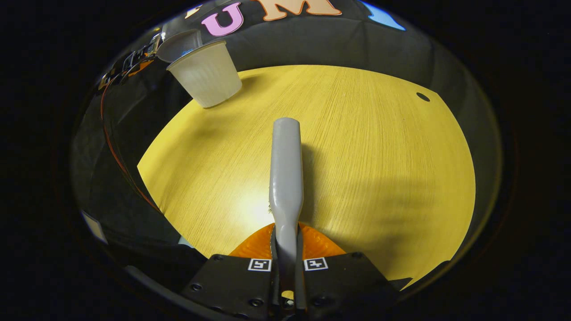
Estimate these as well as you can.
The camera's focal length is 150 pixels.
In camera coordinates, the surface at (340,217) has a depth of 14.2 centimetres.
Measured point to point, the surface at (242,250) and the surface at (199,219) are 14.3 centimetres apart.
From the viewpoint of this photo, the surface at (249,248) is 8.3 centimetres away.
